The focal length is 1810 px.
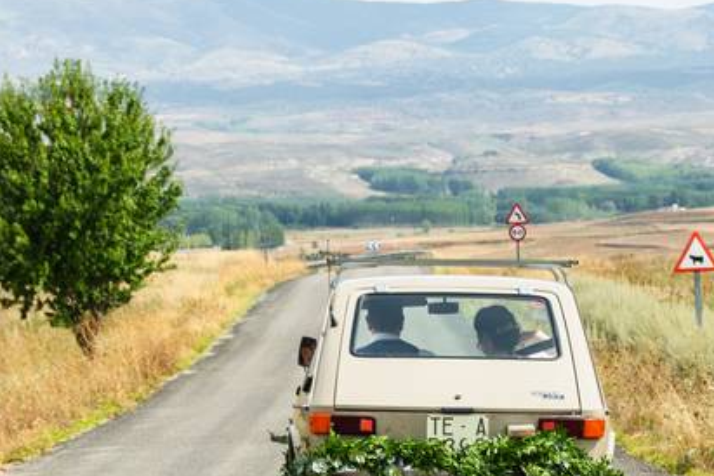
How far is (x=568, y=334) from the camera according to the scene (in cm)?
1075

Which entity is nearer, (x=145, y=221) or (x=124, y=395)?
(x=124, y=395)

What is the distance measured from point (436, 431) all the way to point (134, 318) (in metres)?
27.4

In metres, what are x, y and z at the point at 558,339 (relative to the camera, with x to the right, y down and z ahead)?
(1.20, 0.60, 10.70)

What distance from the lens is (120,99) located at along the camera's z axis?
34729 mm

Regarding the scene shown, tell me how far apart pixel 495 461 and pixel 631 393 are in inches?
460

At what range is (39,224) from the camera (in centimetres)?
3317

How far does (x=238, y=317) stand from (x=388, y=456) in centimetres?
3807

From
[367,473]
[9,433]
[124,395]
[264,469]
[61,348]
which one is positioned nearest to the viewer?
[367,473]

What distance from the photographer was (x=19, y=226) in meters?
32.4

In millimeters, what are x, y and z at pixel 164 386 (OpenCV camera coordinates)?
(-3072, 2368, 28939)

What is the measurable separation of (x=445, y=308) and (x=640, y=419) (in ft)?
30.8

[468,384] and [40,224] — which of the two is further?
[40,224]

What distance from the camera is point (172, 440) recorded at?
20310mm

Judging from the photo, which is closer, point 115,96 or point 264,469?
point 264,469

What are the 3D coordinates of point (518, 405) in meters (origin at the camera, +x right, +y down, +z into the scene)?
(0.92, 0.96, 10.31)

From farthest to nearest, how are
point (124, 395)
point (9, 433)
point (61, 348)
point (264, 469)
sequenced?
point (61, 348)
point (124, 395)
point (9, 433)
point (264, 469)

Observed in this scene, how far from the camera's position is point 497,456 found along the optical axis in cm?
1009

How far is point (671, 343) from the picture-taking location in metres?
24.4

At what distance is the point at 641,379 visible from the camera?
21928 mm

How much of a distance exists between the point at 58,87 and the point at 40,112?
56 centimetres

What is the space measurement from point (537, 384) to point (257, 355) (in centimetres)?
2471

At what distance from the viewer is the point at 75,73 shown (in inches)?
1359
